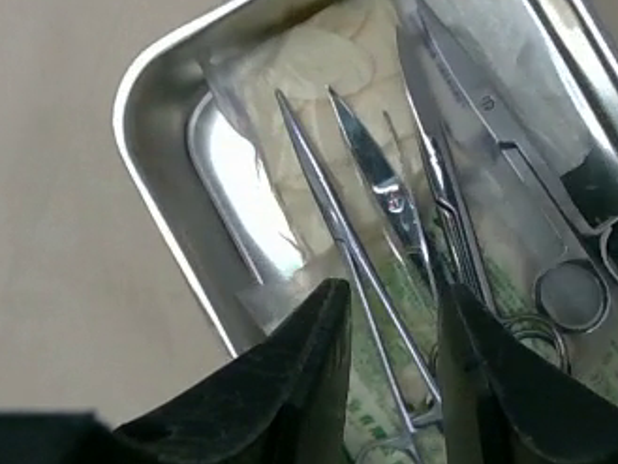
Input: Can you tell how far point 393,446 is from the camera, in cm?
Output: 26.5 cm.
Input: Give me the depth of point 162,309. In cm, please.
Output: 30.0 cm.
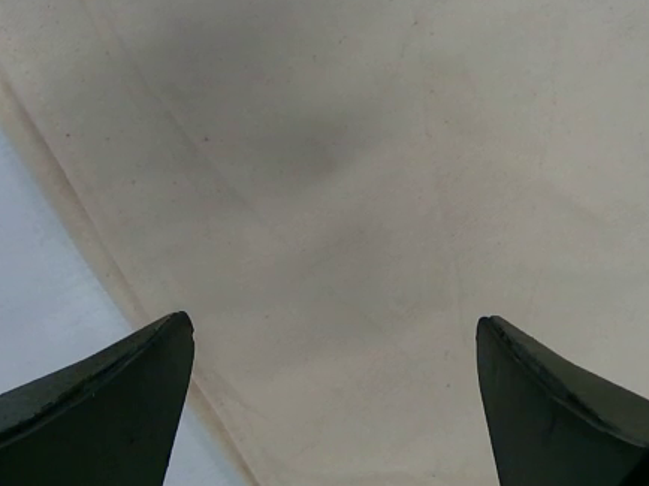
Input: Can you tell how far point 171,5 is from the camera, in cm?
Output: 18.4 cm.
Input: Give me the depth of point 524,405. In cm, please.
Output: 10.5 cm.
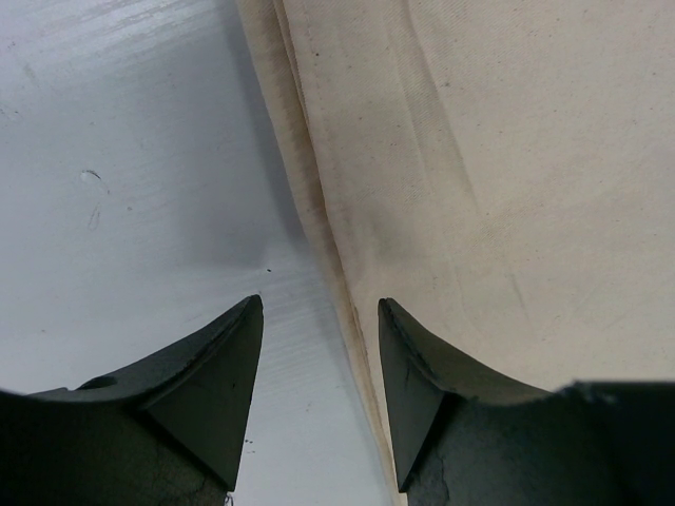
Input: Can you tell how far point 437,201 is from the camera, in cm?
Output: 16.0 cm.
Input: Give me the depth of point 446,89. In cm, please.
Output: 13.6 cm.
